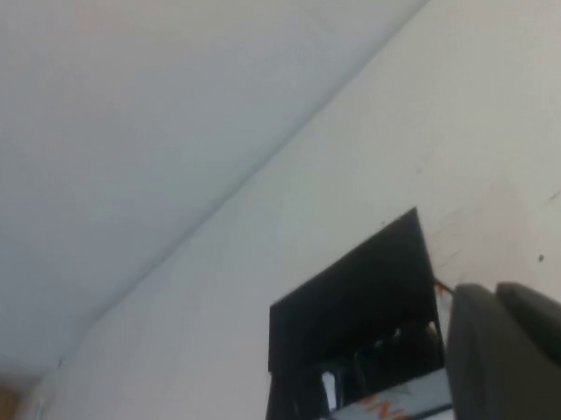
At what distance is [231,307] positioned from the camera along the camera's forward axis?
669 mm

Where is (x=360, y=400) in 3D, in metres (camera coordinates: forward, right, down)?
(0.355, 0.051, 0.122)

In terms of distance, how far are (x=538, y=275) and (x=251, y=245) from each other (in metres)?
0.436

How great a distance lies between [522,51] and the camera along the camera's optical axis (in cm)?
49.5

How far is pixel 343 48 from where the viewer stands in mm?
756

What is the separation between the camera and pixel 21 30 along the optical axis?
2.409 ft

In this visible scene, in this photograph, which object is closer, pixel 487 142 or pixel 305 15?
pixel 487 142

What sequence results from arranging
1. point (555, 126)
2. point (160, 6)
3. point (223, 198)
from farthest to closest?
point (223, 198), point (160, 6), point (555, 126)

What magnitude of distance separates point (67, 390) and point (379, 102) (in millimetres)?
777

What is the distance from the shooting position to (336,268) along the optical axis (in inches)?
17.93

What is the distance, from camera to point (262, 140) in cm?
85.9

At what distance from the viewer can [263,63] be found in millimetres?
766

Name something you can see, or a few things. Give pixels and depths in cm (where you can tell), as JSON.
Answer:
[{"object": "case", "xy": [357, 287], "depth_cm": 42.1}, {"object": "glasses", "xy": [387, 348]}]

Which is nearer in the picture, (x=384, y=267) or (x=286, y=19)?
(x=384, y=267)

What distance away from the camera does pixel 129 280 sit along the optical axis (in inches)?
42.23

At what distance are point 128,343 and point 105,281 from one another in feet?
0.683

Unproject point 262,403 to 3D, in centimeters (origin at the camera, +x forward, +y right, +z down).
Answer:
(49.4, -1.6, 17.3)

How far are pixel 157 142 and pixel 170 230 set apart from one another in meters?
0.195
